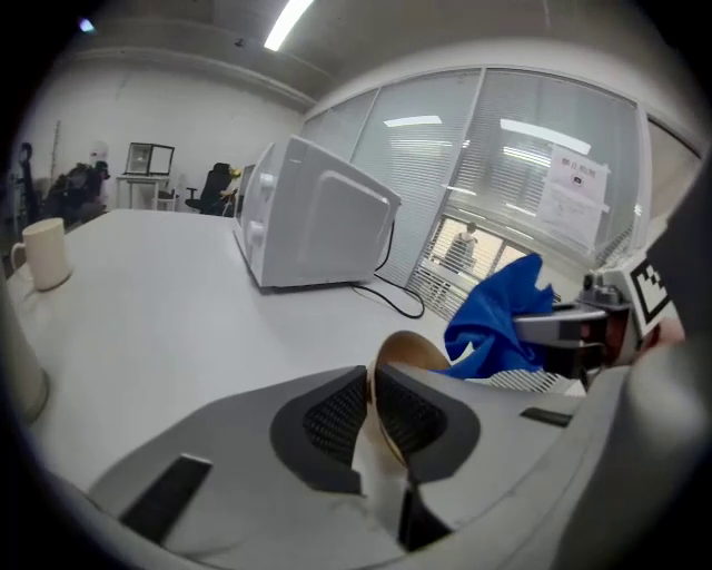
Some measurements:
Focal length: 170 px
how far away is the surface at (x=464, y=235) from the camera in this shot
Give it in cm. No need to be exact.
86 centimetres
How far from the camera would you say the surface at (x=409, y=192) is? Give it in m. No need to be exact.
1.07 metres
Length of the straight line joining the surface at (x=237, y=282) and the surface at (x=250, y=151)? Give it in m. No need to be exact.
3.54 metres
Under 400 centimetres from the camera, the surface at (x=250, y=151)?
yes
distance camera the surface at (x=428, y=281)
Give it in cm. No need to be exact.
101 centimetres
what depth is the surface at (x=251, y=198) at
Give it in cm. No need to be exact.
22 centimetres
